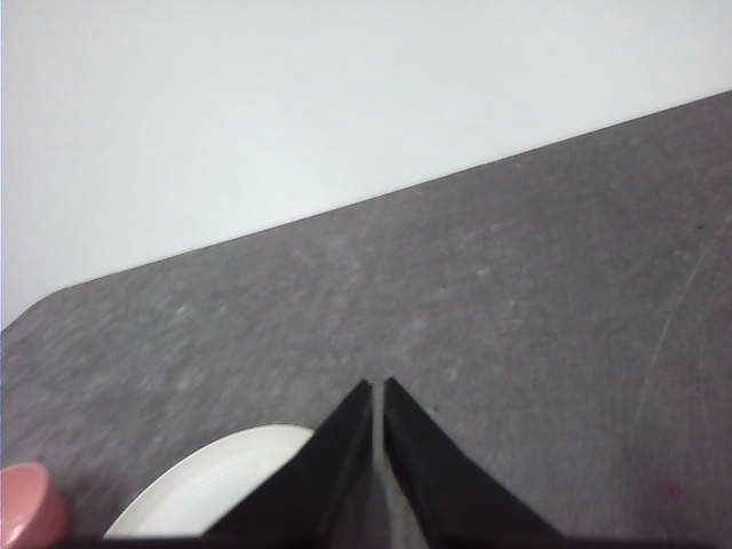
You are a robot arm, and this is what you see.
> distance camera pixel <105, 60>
Its depth is about 0.735 m.
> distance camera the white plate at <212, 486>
Its depth is about 0.385 m.
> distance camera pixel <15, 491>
Its depth is about 0.422 m.
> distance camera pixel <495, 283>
Its depth is about 0.488 m.
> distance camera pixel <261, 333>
Its depth is about 0.570 m.
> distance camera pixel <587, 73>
Its depth is about 0.655 m.
